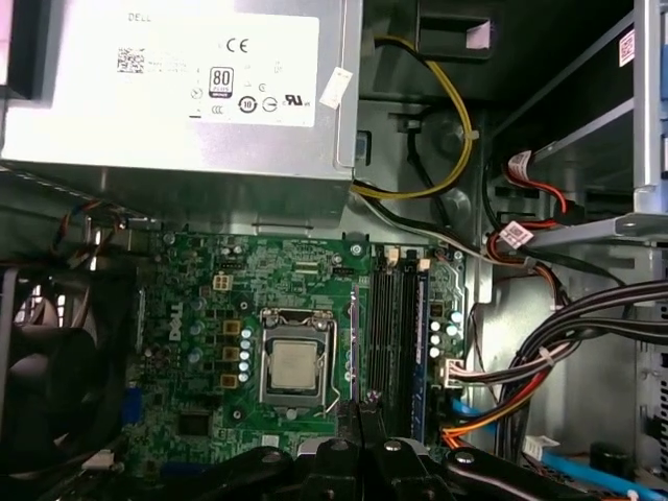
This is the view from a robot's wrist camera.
Find the distance between the processor socket at (292, 364) and the camera. Answer in inches.

11.1 in

What's the distance from my viewpoint to the power supply at (189, 84), in inches?

6.1 in

Could you tell me how far apart the processor socket at (292, 364) and the power supply at (189, 84) really are, in inches?

7.5 in

Could you check which is nearer to the camera, the point at (87, 49) or the point at (525, 410)?

The point at (87, 49)

